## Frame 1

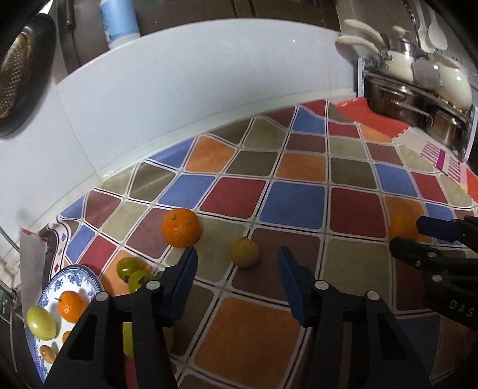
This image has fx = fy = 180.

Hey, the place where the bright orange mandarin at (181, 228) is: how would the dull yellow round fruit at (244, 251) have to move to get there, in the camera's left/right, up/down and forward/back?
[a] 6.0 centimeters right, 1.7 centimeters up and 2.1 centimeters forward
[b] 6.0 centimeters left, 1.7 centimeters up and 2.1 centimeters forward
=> [b]
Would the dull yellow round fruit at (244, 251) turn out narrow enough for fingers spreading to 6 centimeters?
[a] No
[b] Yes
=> [b]
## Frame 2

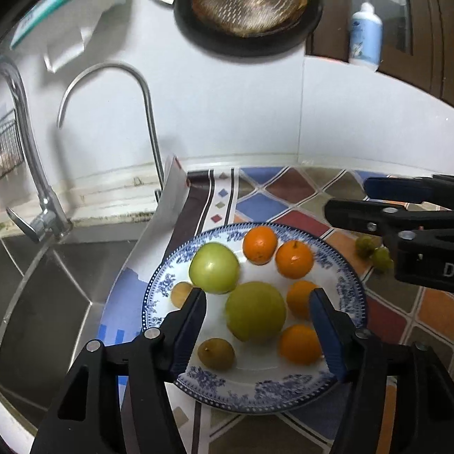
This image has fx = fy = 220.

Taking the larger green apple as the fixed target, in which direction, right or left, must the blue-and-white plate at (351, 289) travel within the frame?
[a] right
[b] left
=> [b]
